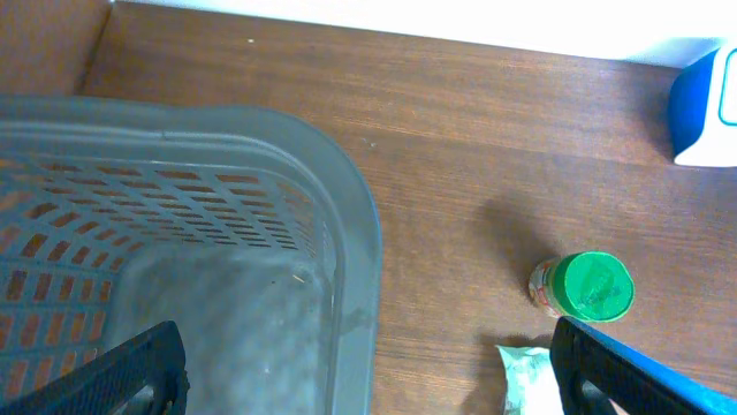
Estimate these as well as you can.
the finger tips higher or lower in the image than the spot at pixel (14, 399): higher
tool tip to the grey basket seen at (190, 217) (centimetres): 27.0
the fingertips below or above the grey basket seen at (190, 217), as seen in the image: below
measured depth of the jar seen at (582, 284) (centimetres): 35.3
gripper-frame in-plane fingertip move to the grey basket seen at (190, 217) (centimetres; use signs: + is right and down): -15.2, 7.4
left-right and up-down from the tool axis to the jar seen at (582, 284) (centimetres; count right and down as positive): 20.2, 14.8
